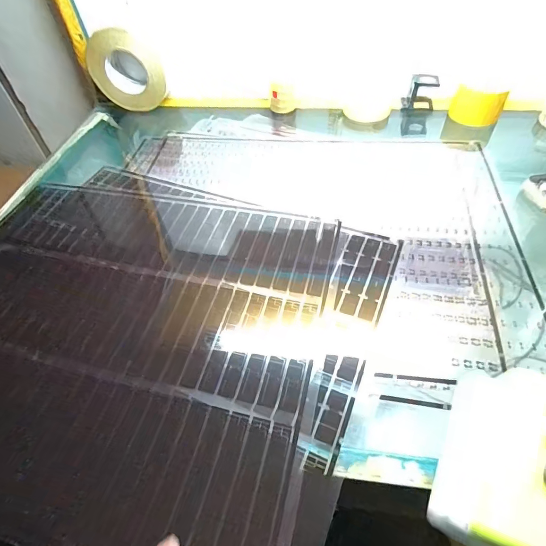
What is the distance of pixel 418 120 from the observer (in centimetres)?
68.3

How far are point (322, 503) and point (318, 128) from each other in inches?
26.01

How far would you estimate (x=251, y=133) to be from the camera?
0.652 meters

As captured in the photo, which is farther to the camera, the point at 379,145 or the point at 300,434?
the point at 379,145

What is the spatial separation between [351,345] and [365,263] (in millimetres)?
111

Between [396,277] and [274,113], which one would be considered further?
[274,113]

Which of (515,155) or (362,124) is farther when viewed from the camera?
(515,155)

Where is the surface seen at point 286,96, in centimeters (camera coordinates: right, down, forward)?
(2.4, -31.6, 64.9)

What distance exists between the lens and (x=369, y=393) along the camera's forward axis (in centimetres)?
32.9

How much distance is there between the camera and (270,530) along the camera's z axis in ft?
0.889

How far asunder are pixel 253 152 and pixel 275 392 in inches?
15.99

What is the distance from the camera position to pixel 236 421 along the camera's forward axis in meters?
0.321

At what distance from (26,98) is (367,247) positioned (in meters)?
0.872

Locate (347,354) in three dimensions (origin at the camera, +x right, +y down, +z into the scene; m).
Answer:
(0.072, 0.079, 0.352)

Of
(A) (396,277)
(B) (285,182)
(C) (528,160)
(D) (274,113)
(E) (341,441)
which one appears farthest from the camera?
(C) (528,160)

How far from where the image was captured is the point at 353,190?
0.532 m

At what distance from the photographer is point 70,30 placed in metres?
0.636

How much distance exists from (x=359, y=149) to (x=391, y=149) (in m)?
0.053

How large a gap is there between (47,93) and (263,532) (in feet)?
3.277

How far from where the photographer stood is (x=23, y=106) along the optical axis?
85.3cm

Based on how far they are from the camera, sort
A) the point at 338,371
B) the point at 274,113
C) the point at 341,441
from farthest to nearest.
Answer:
1. the point at 274,113
2. the point at 338,371
3. the point at 341,441

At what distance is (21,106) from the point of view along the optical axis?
34.08 inches

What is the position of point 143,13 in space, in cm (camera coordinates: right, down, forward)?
(-25.9, -52.1, 72.6)
